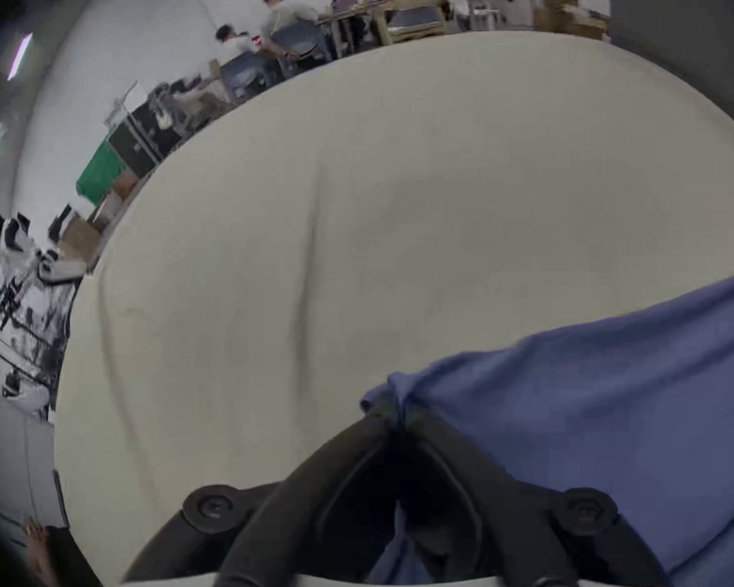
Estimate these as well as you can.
I'd like the distance from the camera to the point at (290, 97).
53.4 cm
Looking from the camera, how much further away is the point at (243, 98) than the point at (241, 109)?
194.7 cm
Can you tell how far the point at (213, 126) is from the camera?
77.4 cm
Estimate the camera's range to the point at (178, 165).
64.8 cm
Does the camera see the point at (231, 130) from a shorter distance than the point at (221, 93)?
Yes
Now find how far the point at (178, 165) is from the point at (213, 126).
25.6 cm
